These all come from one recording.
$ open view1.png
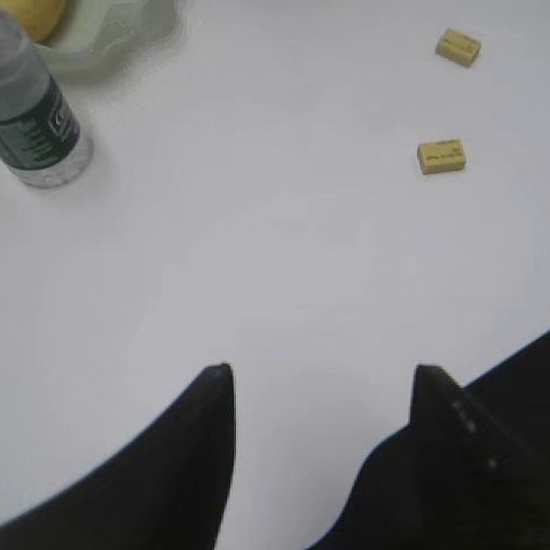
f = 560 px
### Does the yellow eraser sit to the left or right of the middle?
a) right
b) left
a) right

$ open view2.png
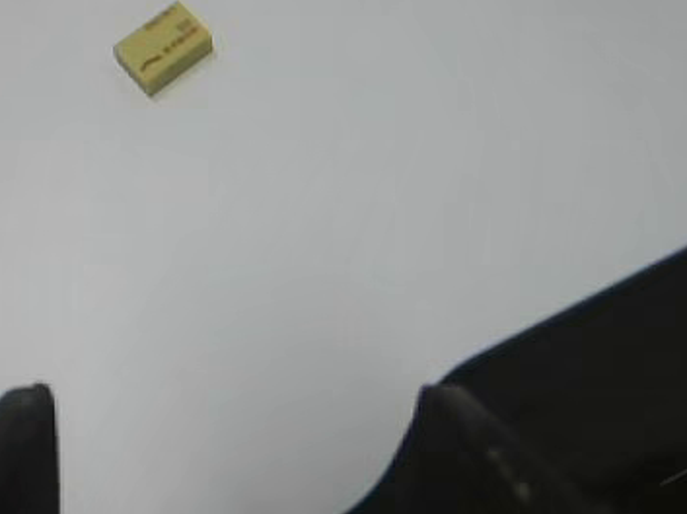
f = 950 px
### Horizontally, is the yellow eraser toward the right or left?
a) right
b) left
b) left

